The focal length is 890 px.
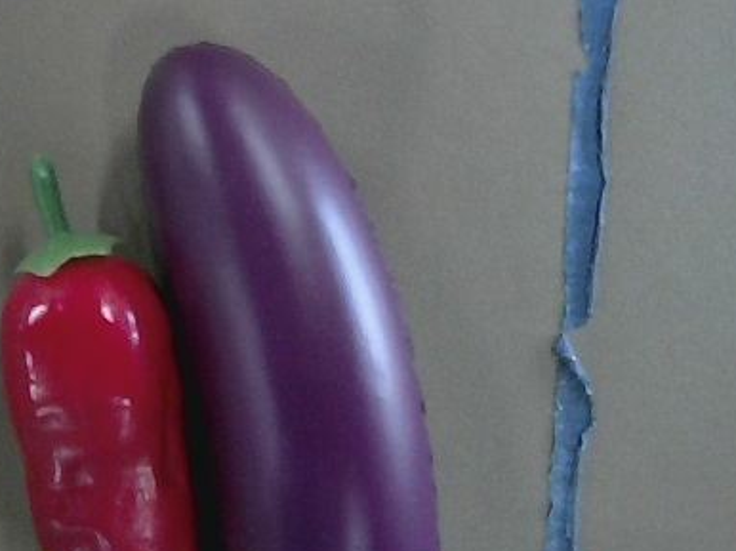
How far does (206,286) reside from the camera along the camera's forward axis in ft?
0.534

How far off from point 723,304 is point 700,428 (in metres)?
0.029

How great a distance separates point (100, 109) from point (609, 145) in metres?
0.114

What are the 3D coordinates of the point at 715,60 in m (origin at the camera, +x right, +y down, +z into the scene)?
(0.079, -0.050, 0.209)

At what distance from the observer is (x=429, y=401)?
7.95 inches

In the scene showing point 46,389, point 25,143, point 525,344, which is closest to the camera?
point 46,389

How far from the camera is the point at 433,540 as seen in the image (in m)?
0.174

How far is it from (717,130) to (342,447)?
11.6cm

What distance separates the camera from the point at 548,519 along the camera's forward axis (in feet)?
0.681

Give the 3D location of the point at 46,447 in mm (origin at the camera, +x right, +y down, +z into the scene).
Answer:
(-60, 32, 163)

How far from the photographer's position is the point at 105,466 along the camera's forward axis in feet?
0.539

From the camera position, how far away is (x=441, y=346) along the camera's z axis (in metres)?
0.202

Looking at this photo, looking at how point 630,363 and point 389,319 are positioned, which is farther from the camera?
point 630,363

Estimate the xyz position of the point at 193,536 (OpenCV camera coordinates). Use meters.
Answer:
(-0.035, 0.052, 0.176)

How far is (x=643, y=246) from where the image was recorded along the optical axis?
20.8 cm

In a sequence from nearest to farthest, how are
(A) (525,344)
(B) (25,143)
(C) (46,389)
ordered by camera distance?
(C) (46,389) → (B) (25,143) → (A) (525,344)

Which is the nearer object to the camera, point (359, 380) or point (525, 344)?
point (359, 380)

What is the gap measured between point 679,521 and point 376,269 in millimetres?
99

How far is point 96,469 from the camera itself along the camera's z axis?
164 mm

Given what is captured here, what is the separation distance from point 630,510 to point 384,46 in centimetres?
11.8

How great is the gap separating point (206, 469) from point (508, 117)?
0.331ft

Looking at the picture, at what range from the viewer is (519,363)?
205mm

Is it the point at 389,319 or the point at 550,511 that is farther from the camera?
the point at 550,511
